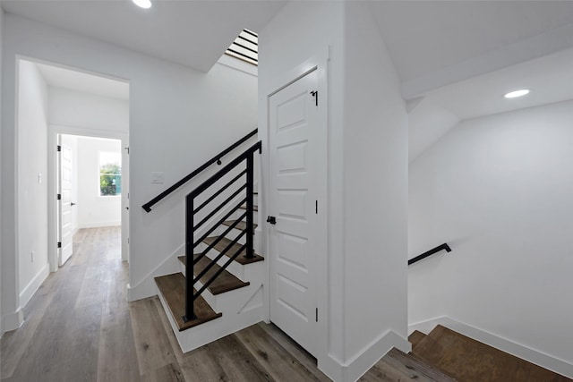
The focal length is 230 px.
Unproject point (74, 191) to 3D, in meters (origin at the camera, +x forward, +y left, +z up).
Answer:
(6.01, 5.44, 0.00)

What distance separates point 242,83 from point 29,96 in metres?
2.30

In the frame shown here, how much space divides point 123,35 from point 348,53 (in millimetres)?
2137

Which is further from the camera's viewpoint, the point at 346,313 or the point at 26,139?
the point at 26,139

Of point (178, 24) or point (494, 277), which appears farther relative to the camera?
point (494, 277)

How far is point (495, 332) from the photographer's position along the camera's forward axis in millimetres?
2410

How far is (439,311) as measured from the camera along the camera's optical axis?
110 inches

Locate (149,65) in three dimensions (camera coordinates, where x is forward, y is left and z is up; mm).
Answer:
(2498, 1469, 1340)

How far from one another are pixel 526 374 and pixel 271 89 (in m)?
3.38

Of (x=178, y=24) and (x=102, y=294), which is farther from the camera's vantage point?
(x=102, y=294)

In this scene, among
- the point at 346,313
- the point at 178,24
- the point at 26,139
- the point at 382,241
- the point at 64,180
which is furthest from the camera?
the point at 64,180

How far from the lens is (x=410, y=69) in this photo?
5.51ft

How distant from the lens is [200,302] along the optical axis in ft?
6.34

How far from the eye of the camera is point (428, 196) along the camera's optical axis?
2.84m

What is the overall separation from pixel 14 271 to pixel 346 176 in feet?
8.91

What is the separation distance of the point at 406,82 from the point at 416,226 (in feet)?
6.08

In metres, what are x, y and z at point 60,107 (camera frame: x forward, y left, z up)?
(3.34, 3.23, 1.19)

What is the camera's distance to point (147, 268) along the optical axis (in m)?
2.48

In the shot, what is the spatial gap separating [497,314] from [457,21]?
2757mm

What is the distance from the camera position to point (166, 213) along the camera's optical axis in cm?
262

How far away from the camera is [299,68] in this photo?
1670 millimetres

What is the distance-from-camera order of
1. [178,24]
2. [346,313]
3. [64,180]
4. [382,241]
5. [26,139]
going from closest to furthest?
[346,313] < [382,241] < [178,24] < [26,139] < [64,180]

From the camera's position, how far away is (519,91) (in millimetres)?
1784
